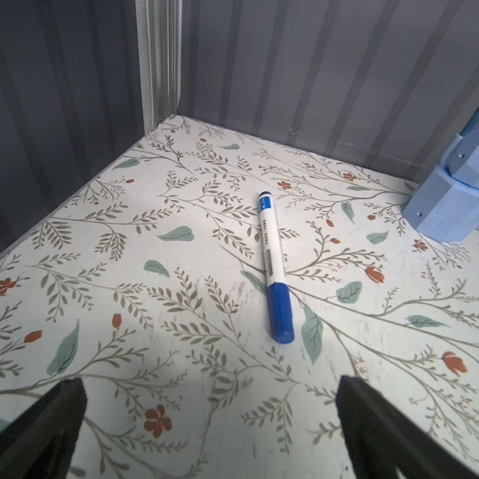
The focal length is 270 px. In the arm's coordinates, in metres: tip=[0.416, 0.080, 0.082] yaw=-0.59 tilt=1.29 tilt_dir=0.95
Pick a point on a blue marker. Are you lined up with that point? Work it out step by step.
Blue marker: pixel (274, 266)
Where the gripper would land if lowered vertically: (193, 442)
Error right in the picture: about 0.058 m
Error up in the picture: about 0.104 m
Picture right, in the arm's axes = (cos(yaw), sin(yaw)) = (cos(-0.59), sin(-0.59)) = (0.831, -0.556)
Picture up, in the arm's axes = (-sin(yaw), cos(yaw)) = (0.556, 0.831)
Move = error right * picture right + error up * picture up = 0.058 * (0.831, -0.556) + 0.104 * (0.556, 0.831) = (0.106, 0.054) m
Goal = tip + move = (0.416, 0.080) + (0.106, 0.054) = (0.522, 0.134) m
Length of the move = sqrt(0.106^2 + 0.054^2) = 0.119 m
Lined up (within 0.02 m)? 0.119 >= 0.02, so no
